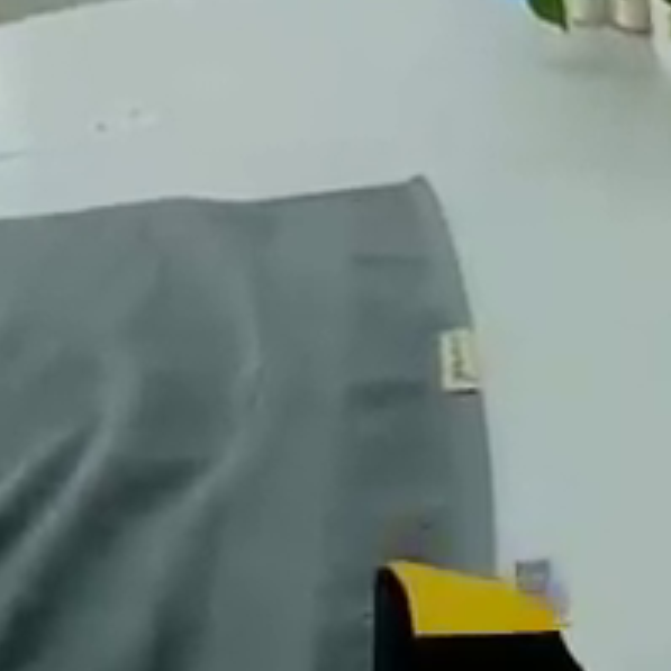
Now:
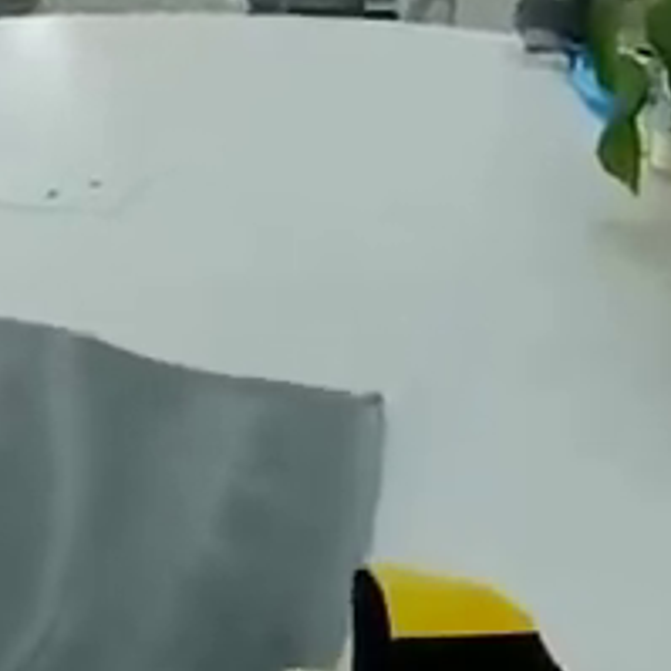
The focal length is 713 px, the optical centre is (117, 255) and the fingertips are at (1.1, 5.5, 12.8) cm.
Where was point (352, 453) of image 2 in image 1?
[420, 212]
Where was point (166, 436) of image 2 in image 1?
[280, 242]
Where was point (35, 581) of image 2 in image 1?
[233, 339]
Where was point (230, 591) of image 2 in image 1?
[379, 307]
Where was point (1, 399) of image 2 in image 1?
[140, 248]
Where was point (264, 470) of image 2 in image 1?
[365, 237]
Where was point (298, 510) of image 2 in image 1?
[401, 252]
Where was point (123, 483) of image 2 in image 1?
[266, 268]
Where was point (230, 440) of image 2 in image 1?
[333, 227]
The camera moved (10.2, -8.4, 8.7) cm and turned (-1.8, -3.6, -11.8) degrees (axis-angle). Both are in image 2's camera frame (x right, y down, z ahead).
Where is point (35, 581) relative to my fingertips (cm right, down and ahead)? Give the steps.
In image 1: (233, 339)
Lens distortion: too large to triangulate
Estimated depth ≈ 25.8 cm
Right of the camera ≈ -3.2 cm
Down from the camera ≈ 12.8 cm
Offset = (right, down, depth) - fingertips = (-3.2, 12.8, 25.8) - (1.1, 5.5, 12.8) = (-4.3, 7.3, 13.0) cm
Would closing now pinch that exact spot? no
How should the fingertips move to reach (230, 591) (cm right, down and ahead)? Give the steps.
In image 1: (379, 307)
Lens distortion: too large to triangulate
Estimated depth ≈ 24.6 cm
Right of the camera ≈ 4.3 cm
Down from the camera ≈ 12.7 cm
Offset = (right, down, depth) - fingertips = (4.3, 12.7, 24.6) - (1.1, 5.5, 12.8) = (3.2, 7.2, 11.8) cm
Would closing now pinch that exact spot? no
